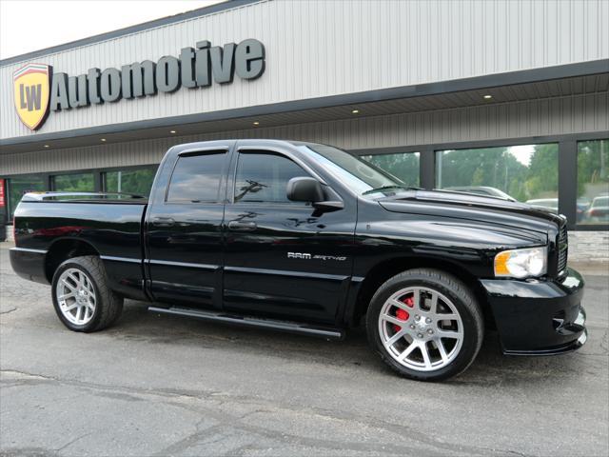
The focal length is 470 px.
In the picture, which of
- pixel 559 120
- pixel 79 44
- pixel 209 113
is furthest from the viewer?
pixel 79 44

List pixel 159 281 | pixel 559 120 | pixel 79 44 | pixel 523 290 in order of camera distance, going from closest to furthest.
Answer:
pixel 523 290, pixel 159 281, pixel 559 120, pixel 79 44

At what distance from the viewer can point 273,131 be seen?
1274 cm

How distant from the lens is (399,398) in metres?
3.26

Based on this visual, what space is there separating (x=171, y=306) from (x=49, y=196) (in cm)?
215

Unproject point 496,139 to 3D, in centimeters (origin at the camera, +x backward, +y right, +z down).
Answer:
(-1003, 409, -190)

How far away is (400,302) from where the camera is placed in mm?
3561

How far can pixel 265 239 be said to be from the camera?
394 cm

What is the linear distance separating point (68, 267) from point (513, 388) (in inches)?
173

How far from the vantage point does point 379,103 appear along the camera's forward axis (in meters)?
9.86

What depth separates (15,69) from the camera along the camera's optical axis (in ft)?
51.8

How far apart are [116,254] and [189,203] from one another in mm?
996

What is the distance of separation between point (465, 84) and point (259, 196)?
614 centimetres

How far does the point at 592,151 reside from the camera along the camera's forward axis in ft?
30.9

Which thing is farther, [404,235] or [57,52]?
[57,52]

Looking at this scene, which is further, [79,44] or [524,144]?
[79,44]

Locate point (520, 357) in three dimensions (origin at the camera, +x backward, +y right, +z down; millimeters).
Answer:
(-4020, 1851, 1103)

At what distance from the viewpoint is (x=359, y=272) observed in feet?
11.9

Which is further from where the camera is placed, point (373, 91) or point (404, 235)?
point (373, 91)

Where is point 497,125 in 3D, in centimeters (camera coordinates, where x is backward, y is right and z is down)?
(-998, 409, -219)

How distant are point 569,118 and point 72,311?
9.43 metres

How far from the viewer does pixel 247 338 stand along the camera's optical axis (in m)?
4.64

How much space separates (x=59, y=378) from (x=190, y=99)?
31.5 feet
